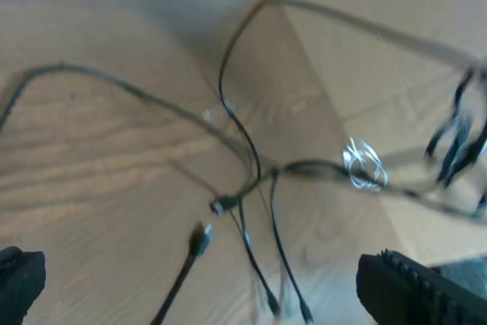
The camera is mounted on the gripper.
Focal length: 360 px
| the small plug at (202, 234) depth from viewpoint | 14 in. |
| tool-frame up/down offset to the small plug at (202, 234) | Down: 7 in. |
